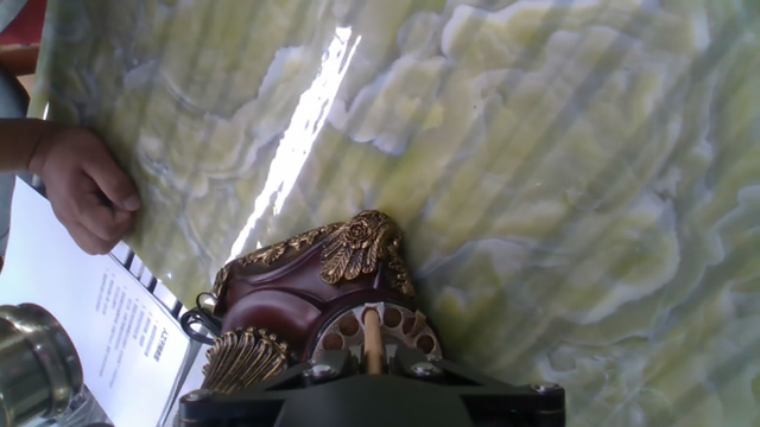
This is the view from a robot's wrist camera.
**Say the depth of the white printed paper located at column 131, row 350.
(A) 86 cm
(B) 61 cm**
(B)

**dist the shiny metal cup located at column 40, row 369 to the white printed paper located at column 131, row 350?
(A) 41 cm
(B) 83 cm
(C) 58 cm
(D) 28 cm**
(A)

